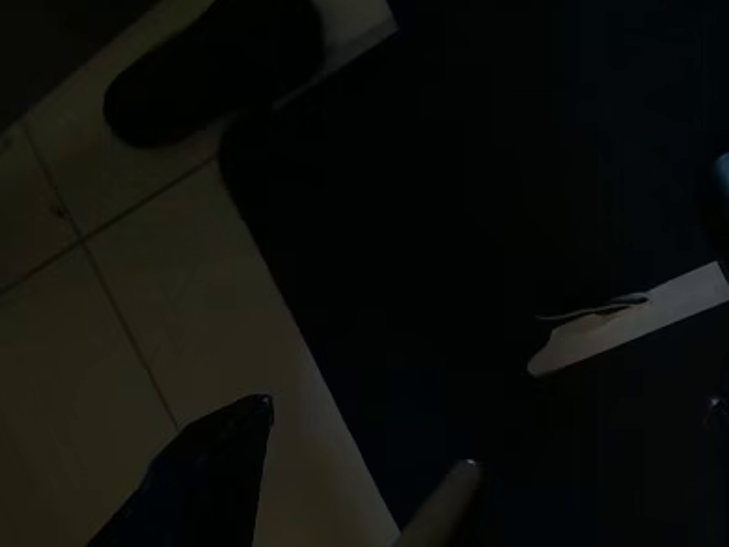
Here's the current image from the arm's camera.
Question: Would you say point (49, 168) lies more than 36 centimetres from where the camera is? Format: JSON
Answer: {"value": true}

Question: From the viewpoint of this shot, is point (724, 193) under 70 centimetres away? Format: JSON
Answer: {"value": true}

Question: Depth of point (677, 98) from the viewer, in centimeters? Round it. Format: JSON
Answer: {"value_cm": 53}

Question: Quick one: depth of point (593, 350), in centimeters? Round it. Format: JSON
Answer: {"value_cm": 58}

